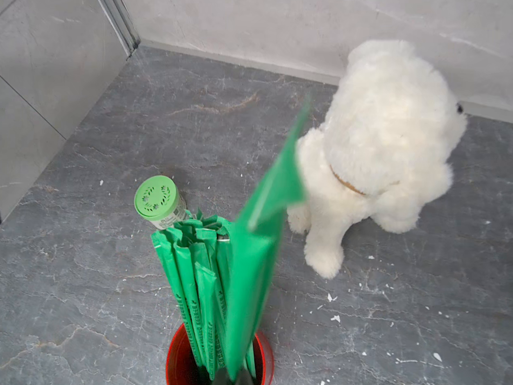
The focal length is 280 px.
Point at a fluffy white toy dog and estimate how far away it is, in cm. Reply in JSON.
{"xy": [372, 165], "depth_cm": 22.0}
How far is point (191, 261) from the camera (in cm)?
19.3
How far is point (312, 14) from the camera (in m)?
0.448
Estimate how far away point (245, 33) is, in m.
0.531
